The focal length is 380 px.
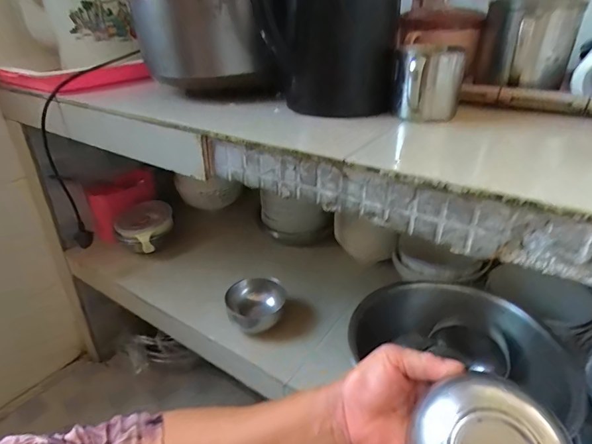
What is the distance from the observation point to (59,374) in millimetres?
1084

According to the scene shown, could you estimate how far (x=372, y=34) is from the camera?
1.691ft

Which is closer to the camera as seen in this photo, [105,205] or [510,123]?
[510,123]

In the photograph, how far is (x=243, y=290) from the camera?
2.304 feet

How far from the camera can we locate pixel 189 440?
0.312 metres

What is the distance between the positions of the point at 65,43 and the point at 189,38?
0.984 ft

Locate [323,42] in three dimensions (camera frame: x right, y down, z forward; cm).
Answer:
(3.8, -24.3, 50.9)

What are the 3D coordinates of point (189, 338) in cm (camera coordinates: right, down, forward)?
(-20.6, 22.7, 73.1)

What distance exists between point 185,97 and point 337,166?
0.357 m

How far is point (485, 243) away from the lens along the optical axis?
343 millimetres

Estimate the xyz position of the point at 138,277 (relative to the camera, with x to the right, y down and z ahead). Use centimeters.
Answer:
(-37.2, 13.0, 88.7)

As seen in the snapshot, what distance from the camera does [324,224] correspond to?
0.896 m

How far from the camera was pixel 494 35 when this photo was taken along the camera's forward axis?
558 millimetres

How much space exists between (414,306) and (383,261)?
0.266 m

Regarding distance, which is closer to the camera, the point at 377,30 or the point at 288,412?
the point at 288,412

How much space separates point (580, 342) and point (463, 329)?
0.168 meters

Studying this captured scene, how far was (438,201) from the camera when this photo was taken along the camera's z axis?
0.350 meters

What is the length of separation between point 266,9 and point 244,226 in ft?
1.939

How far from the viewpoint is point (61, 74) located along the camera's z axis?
2.174 feet

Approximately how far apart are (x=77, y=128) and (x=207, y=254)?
0.395m

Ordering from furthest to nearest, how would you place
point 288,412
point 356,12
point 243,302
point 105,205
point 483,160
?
point 105,205
point 243,302
point 483,160
point 356,12
point 288,412

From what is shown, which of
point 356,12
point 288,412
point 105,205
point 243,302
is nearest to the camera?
point 288,412

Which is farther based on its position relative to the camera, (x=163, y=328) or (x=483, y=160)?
(x=163, y=328)
